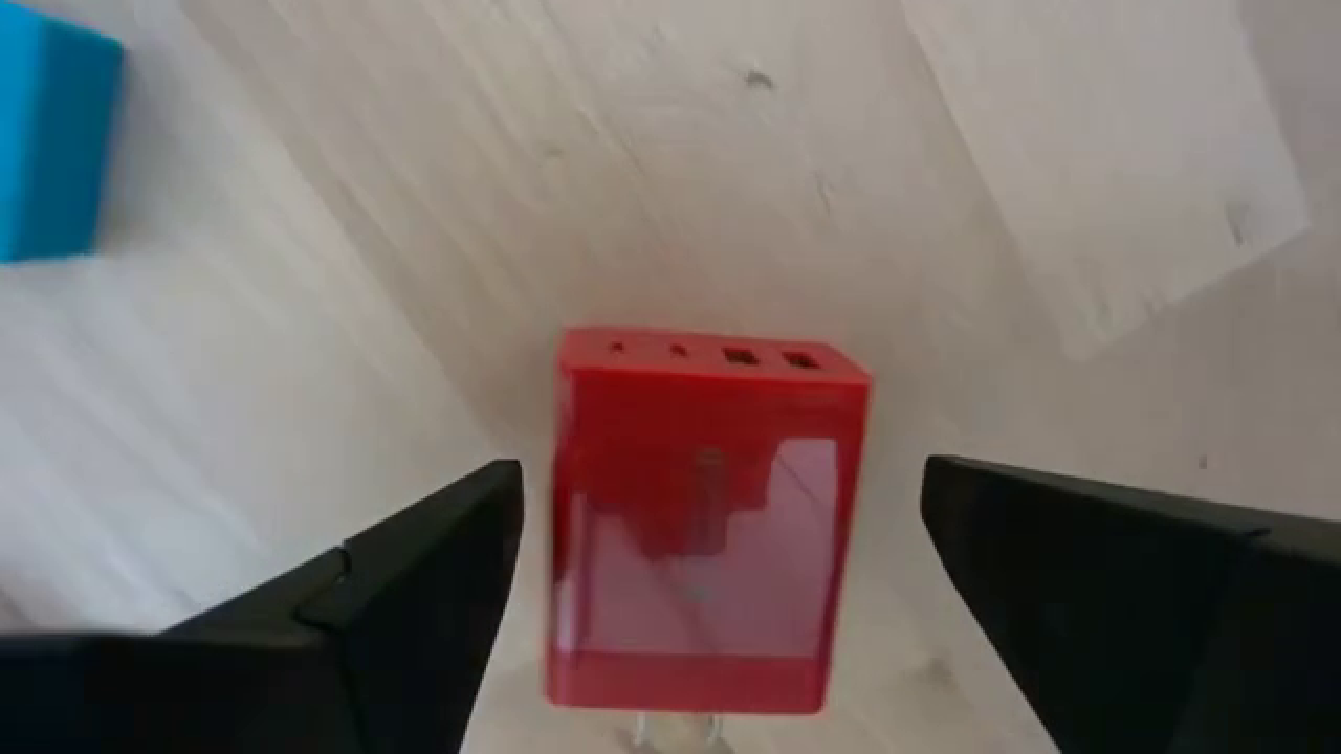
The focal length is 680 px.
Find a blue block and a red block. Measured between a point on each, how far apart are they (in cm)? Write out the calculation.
Blue block: at (57, 59), depth ≈ 9.3 cm
Red block: at (709, 422), depth ≈ 9.1 cm
Difference across the image ≈ 10.2 cm
Depth difference = 9.3 − 9.1 = 0.2 cm
Distance = √(difference across the image² + depth difference²) = √(10.2² + 0.2²) = 10.2 cm
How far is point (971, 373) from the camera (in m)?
0.12
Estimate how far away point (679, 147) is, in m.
0.11
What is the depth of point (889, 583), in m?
0.13
